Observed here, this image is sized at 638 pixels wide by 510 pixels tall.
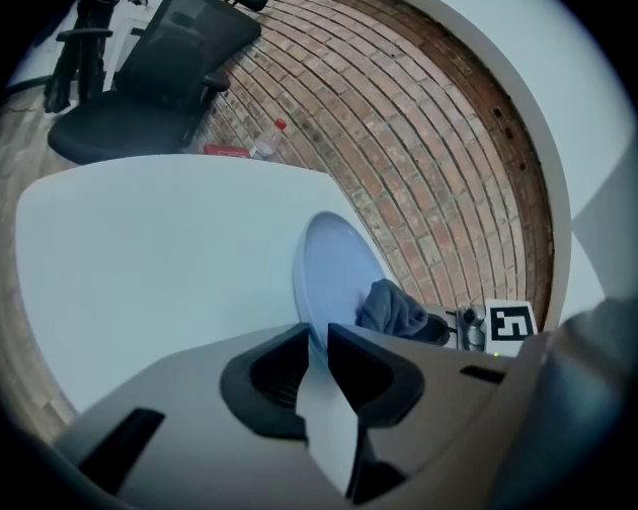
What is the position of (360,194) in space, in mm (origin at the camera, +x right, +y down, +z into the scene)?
(136, -200, 478)

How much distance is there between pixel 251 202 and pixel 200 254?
8.4cm

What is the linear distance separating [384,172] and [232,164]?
0.438m

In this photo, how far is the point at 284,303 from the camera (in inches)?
5.50

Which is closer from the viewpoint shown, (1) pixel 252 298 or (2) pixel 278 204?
(1) pixel 252 298

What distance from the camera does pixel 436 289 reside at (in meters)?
0.502

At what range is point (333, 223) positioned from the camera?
0.223 m

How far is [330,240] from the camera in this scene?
0.711 ft

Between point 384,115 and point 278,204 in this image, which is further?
point 384,115

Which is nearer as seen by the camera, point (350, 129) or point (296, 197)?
point (296, 197)

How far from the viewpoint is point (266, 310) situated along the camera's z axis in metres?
0.122

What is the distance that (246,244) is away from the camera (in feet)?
0.433

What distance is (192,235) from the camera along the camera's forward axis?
0.313ft

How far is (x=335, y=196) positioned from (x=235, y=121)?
622 millimetres

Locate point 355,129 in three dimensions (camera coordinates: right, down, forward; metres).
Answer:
(0.118, -0.400, 0.395)

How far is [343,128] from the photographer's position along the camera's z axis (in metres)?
0.405

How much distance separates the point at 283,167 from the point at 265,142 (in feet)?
0.779

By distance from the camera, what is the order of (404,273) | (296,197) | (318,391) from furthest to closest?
(404,273)
(296,197)
(318,391)

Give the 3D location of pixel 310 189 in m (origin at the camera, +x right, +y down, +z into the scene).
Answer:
(-0.017, -0.132, 0.292)

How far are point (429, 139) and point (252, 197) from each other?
52.6 cm

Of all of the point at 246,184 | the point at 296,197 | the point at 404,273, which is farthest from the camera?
the point at 404,273

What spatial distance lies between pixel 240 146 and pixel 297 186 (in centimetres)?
56.3

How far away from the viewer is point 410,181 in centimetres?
40.6
